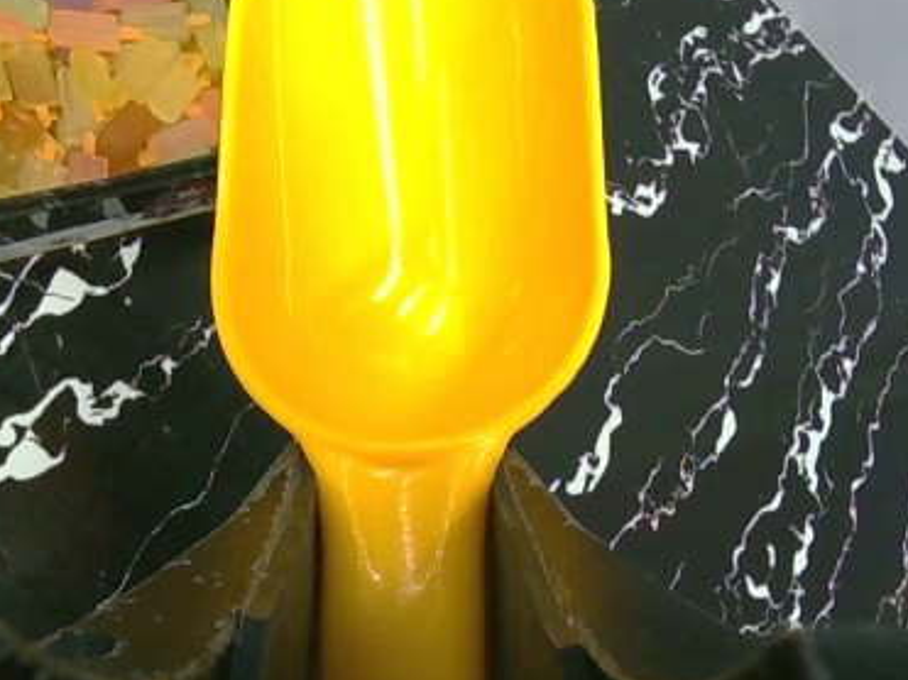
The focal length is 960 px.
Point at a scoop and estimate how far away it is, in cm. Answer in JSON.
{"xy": [409, 262], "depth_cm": 16.0}
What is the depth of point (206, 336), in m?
0.37
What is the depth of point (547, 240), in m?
0.15
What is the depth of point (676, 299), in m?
0.49
